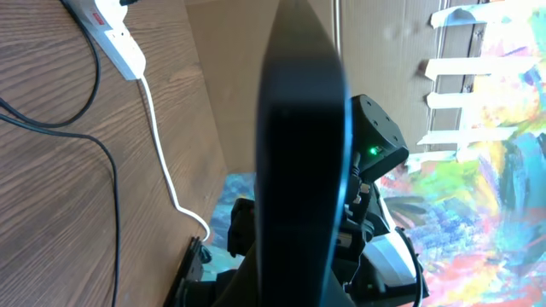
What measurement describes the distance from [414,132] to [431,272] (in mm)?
736

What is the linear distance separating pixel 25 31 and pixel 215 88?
603 mm

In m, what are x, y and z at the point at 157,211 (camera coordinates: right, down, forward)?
(-0.233, 0.116, 0.554)

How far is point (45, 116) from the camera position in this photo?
33.1 cm

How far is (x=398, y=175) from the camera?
41.32 inches

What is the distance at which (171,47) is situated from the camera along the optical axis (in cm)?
68.4

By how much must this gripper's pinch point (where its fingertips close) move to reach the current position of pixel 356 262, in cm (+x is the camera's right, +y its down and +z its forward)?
(6.7, 5.4, 12.8)

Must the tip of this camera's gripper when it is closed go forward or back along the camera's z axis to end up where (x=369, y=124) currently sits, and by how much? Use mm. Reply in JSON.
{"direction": "forward", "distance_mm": 129}

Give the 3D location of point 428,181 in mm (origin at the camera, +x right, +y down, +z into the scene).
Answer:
(593, 104, 1057)

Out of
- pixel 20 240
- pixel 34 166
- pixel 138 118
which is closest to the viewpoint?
pixel 20 240

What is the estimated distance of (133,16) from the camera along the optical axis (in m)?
0.534

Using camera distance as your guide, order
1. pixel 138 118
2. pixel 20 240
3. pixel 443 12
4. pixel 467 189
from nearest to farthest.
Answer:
pixel 20 240
pixel 138 118
pixel 443 12
pixel 467 189

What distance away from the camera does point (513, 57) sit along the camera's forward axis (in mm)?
840

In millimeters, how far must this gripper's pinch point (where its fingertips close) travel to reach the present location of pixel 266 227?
46

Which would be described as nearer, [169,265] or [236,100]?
[169,265]

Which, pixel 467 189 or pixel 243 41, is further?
pixel 467 189

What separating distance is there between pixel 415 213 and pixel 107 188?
111.0cm

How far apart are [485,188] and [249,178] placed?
0.913 meters

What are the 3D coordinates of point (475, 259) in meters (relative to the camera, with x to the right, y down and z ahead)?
(0.899, 0.470, 1.222)

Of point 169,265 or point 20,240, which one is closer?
point 20,240

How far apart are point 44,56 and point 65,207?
189mm

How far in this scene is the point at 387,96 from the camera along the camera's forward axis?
90.8 centimetres

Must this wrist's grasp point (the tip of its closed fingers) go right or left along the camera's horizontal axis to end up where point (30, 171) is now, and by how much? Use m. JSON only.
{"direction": "left", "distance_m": 0.272}

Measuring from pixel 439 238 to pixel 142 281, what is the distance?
46.48 inches

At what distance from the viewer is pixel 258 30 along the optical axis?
0.824 m

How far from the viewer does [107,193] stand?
42.3 centimetres

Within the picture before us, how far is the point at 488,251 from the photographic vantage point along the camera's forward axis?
1200 millimetres
